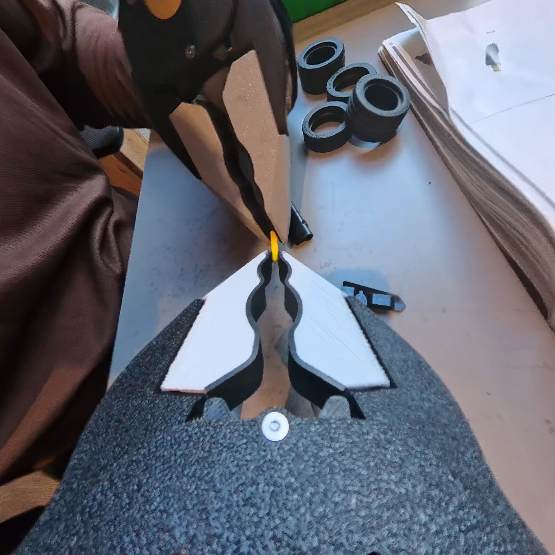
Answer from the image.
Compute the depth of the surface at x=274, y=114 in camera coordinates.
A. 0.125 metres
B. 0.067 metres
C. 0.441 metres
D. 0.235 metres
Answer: A. 0.125 metres
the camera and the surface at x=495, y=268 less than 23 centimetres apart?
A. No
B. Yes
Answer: B. Yes
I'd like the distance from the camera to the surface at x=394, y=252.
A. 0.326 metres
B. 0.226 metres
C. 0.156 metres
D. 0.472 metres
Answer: C. 0.156 metres
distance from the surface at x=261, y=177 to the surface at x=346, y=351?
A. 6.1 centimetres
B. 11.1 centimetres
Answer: B. 11.1 centimetres
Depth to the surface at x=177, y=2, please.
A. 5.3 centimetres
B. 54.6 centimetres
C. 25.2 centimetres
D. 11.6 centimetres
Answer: D. 11.6 centimetres
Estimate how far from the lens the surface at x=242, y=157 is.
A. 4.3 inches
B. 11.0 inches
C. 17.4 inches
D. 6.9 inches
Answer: D. 6.9 inches
